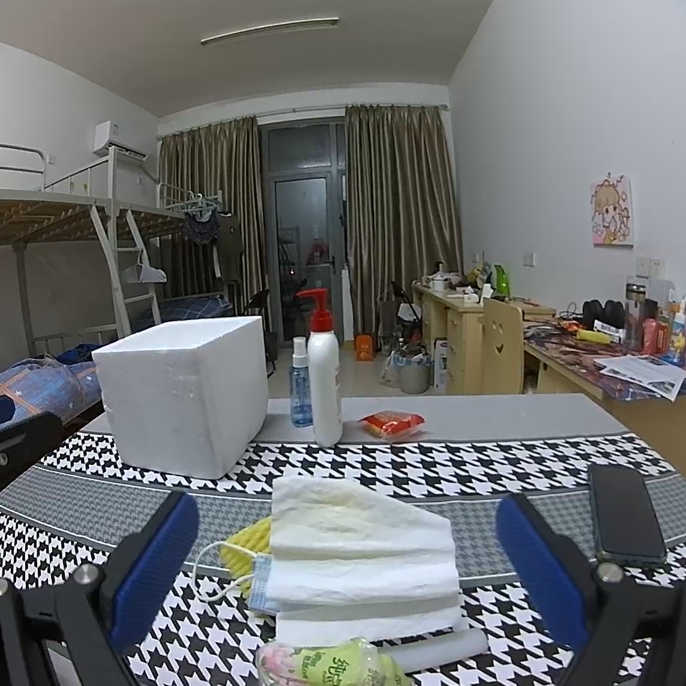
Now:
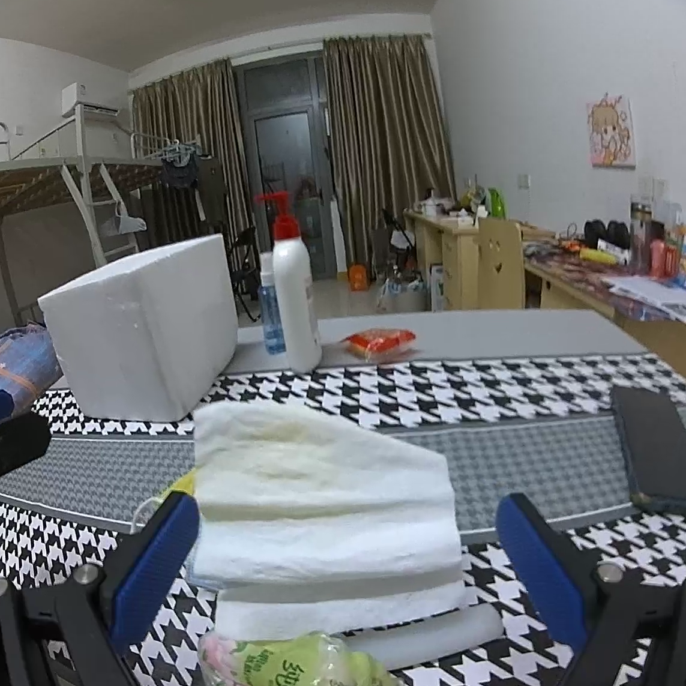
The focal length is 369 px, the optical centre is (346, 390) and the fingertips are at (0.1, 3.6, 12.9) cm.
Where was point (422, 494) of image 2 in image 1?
[433, 546]
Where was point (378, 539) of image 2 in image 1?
[403, 575]
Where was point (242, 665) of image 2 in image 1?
[300, 663]
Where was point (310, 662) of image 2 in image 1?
[353, 657]
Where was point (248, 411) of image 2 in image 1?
[314, 482]
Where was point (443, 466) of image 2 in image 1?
[448, 527]
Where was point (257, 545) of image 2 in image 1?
[316, 577]
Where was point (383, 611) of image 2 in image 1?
[403, 626]
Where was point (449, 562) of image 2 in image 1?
[452, 590]
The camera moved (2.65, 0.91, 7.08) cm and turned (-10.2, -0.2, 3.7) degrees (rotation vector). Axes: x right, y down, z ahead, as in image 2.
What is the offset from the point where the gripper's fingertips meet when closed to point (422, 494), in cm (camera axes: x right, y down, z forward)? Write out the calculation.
In image 1: (433, 546)
Lens distortion: too large to triangulate
Depth: about 15.1 cm
Right of the camera: about 3.2 cm
Down from the camera: about 4.5 cm
Offset = (right, down, depth) - fingertips = (3.2, 4.5, 15.1) - (0.1, 3.6, 12.9) = (3.1, 0.9, 2.2) cm
Between the fingers? no
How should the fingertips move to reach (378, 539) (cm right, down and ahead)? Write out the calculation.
In image 1: (403, 575)
Lens distortion: too large to triangulate
Depth: about 14.1 cm
Right of the camera: about 1.3 cm
Down from the camera: about 6.1 cm
Offset = (right, down, depth) - fingertips = (1.3, 6.1, 14.1) - (0.1, 3.6, 12.9) = (1.2, 2.5, 1.2) cm
Between the fingers? no
